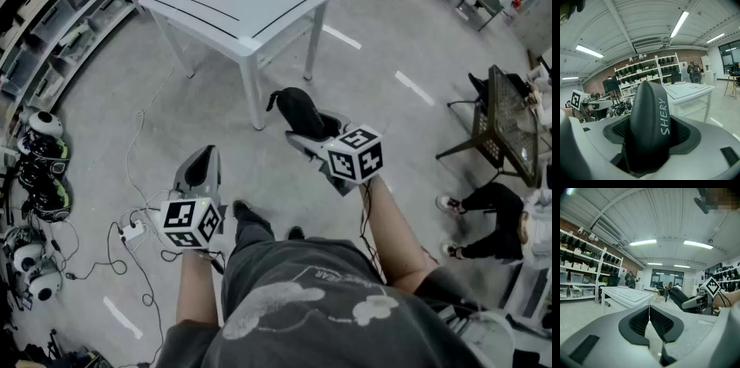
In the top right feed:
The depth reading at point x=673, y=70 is 2.18 m.
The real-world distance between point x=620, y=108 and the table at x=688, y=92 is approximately 2.02 m.
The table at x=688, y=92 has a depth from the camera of 0.49 m.
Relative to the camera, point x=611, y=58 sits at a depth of 2.43 m.
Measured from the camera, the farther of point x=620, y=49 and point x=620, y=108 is point x=620, y=49.
